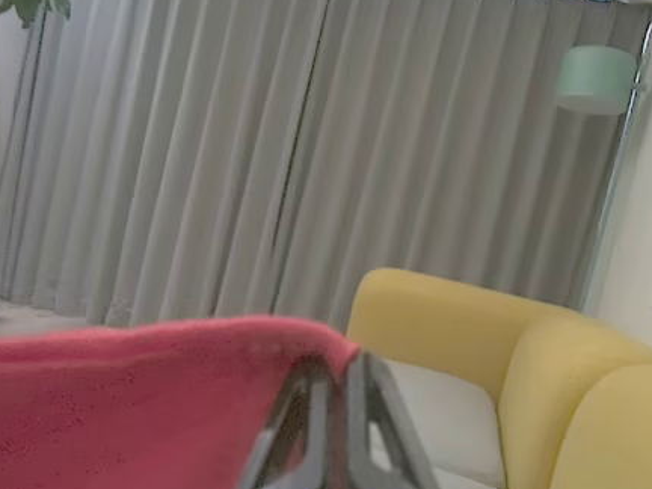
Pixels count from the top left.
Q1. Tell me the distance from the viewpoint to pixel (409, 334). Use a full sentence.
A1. The estimated depth of pixel (409, 334) from the camera is 2.76 metres.

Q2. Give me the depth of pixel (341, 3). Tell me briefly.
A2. Judging by eye, pixel (341, 3) is 3.79 metres from the camera.

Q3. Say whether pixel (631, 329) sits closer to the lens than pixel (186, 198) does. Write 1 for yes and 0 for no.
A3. 1

